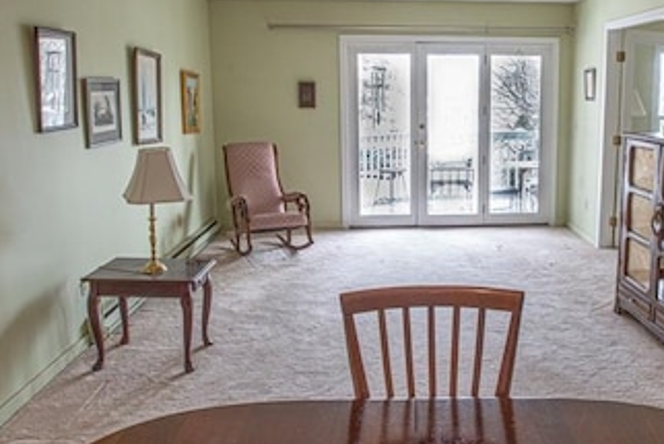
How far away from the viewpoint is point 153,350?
3915 mm

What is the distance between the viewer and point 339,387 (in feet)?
11.0

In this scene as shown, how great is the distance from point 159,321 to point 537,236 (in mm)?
3654

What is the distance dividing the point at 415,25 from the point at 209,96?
83.1 inches

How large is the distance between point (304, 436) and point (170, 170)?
2.55 meters

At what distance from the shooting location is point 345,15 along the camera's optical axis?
258 inches

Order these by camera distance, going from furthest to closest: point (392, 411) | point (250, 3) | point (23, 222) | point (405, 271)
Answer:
1. point (250, 3)
2. point (405, 271)
3. point (23, 222)
4. point (392, 411)

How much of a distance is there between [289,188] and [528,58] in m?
2.74

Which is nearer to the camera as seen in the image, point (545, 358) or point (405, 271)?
point (545, 358)

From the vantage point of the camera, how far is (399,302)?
5.49 feet

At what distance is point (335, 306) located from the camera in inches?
178

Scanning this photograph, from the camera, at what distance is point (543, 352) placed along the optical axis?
361 cm

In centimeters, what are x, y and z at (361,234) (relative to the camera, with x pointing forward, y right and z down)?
(668, 32, 12)

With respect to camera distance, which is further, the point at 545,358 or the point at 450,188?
the point at 450,188

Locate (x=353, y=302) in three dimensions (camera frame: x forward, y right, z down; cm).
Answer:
(167, 6, 19)

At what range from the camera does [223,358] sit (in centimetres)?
376

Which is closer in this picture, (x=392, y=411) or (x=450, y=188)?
(x=392, y=411)

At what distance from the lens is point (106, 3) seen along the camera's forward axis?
4.23 meters

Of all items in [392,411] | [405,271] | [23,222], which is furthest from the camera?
[405,271]

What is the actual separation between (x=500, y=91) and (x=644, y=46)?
4.90 ft

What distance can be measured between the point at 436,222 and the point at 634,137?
122 inches

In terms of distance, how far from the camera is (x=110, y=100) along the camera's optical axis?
14.0ft

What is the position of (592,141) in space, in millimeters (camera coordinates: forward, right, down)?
(5972, 2412, -743)
